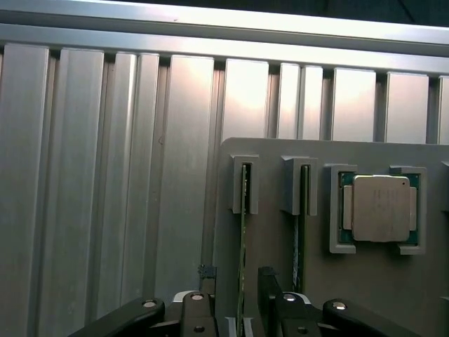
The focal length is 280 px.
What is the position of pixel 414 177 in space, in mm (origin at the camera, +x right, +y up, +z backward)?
(128, -4, -183)

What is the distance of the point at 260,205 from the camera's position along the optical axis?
0.627ft

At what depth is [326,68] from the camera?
8.02 inches

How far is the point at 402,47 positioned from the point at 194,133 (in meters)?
0.169

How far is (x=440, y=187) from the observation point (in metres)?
0.194

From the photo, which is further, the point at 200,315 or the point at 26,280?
the point at 26,280

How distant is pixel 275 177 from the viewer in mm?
192

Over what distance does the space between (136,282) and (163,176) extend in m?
0.077

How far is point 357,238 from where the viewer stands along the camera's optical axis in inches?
6.99

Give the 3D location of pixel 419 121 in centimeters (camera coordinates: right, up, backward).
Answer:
(14.4, 3.7, -20.2)

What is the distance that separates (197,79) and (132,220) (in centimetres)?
11.1

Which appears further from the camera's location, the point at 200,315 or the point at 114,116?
the point at 114,116

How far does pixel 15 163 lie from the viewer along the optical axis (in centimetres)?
19.4

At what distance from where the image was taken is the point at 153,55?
199 millimetres

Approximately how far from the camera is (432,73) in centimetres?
20.4

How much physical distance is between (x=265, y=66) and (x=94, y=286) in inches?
7.82

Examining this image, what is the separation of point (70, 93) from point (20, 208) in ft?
0.293

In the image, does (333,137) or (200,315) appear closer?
(200,315)

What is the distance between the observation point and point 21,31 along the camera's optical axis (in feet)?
0.645

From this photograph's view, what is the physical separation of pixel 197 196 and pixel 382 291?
0.475 ft

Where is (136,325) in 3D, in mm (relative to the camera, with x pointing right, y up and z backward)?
(-27, -47, -84)
